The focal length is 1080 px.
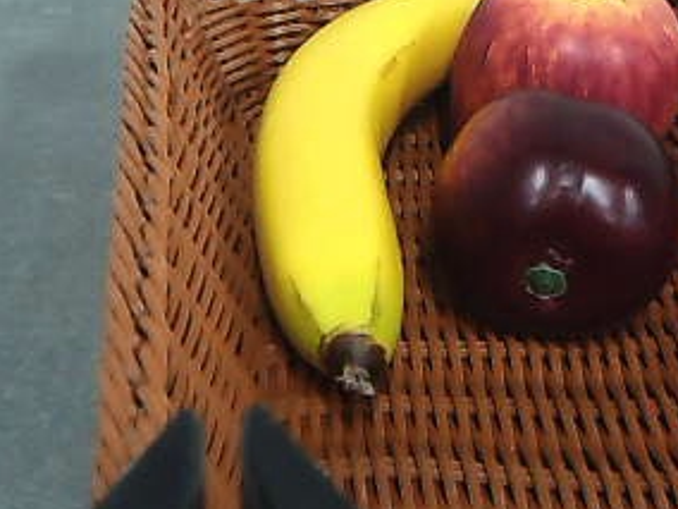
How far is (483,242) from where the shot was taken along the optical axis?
0.292 m

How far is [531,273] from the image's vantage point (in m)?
0.290

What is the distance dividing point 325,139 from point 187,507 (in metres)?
0.221

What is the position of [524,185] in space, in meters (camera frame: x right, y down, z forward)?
(0.047, -0.018, 0.284)

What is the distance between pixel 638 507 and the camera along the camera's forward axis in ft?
0.881

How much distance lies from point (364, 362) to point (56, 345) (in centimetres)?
10.0

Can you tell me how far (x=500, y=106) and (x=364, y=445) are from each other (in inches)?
3.91

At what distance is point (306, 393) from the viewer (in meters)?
0.291

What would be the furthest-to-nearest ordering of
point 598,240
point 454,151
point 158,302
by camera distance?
point 454,151 > point 598,240 > point 158,302

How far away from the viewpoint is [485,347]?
310 mm

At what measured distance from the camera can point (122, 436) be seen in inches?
8.08

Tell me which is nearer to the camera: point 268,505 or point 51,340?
point 268,505

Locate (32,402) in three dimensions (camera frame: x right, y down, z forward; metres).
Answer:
(-0.083, 0.040, 0.290)

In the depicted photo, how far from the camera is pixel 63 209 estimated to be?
1.191 feet

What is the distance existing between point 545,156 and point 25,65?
0.252m

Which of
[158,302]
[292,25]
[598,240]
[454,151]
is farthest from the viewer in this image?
[292,25]

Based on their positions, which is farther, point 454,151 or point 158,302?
point 454,151

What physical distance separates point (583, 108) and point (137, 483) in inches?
8.67

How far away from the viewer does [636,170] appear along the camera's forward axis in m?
0.287

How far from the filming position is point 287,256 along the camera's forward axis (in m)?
0.281

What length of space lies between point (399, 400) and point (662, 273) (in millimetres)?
76

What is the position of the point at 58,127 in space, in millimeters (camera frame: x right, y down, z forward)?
(-108, -49, 407)

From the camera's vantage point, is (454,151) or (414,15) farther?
(414,15)
